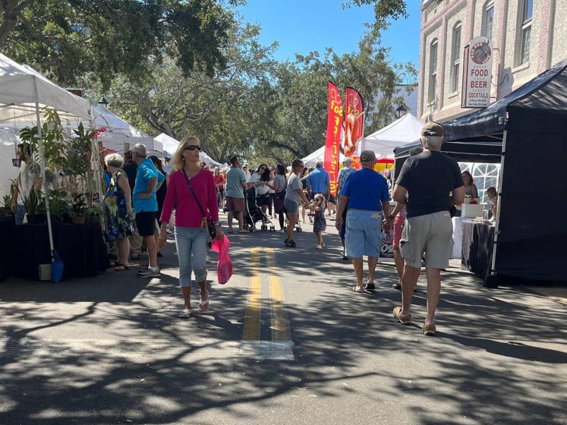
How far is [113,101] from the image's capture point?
34.9m

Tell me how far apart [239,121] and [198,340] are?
3425 centimetres

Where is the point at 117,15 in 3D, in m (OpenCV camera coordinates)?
(-4.50, -5.35, 15.86)

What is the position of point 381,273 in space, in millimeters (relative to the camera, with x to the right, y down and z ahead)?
(1601, 985, 9539)

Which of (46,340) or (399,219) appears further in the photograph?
(399,219)

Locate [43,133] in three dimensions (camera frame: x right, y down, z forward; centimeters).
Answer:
(-361, -119, 881)

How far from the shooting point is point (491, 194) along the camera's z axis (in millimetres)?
12852

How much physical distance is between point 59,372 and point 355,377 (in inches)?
87.0

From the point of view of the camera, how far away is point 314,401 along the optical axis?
12.8ft

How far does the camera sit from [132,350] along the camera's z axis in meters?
4.95

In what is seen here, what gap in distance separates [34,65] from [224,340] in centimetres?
1607

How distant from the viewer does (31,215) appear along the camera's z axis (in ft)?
27.0

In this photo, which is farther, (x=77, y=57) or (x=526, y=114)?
(x=77, y=57)

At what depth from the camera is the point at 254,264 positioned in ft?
32.9

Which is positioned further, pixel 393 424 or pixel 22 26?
pixel 22 26

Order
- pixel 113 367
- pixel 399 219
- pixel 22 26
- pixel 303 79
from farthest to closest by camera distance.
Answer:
pixel 303 79
pixel 22 26
pixel 399 219
pixel 113 367

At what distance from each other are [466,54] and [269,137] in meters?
32.9

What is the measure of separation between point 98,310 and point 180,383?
253cm

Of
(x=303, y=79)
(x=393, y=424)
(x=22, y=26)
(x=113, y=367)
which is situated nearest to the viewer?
(x=393, y=424)

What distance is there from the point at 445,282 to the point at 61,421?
643 centimetres

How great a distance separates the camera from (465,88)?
1659 centimetres

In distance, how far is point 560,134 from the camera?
8070 millimetres

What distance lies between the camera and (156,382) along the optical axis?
421 cm
